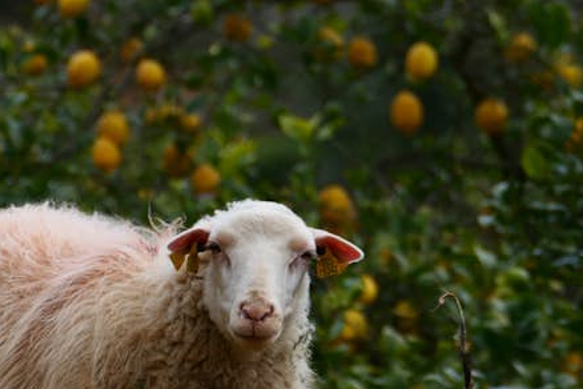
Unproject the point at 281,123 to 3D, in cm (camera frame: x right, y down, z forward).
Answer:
(-3, -23, 1019)

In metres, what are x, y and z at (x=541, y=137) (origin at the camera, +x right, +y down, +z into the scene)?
(0.77, -0.17, 9.51)

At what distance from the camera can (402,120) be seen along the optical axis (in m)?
11.6

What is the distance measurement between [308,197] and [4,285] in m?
3.59

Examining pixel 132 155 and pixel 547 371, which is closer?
pixel 547 371

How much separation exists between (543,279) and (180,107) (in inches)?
82.5

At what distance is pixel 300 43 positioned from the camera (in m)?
12.0

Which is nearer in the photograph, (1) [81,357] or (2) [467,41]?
(1) [81,357]

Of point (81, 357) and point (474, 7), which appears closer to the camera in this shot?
point (81, 357)

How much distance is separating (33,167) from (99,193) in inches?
20.3

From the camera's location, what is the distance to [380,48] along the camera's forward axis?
47.8 ft

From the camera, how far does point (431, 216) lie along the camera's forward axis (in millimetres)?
12333

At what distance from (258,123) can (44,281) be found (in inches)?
635

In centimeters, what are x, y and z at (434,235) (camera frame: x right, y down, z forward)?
(57, 16, 1226)

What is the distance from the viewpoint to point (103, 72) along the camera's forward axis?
12.0 metres

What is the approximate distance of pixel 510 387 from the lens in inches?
336

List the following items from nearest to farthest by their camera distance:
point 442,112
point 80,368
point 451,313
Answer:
1. point 80,368
2. point 451,313
3. point 442,112

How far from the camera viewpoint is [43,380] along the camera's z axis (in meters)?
6.24

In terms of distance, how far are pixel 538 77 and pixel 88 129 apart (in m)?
1.83

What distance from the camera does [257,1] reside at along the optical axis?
12405 mm

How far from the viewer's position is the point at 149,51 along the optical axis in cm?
1219

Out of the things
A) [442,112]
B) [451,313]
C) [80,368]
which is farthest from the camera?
[442,112]

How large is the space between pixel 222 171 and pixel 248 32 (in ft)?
9.98
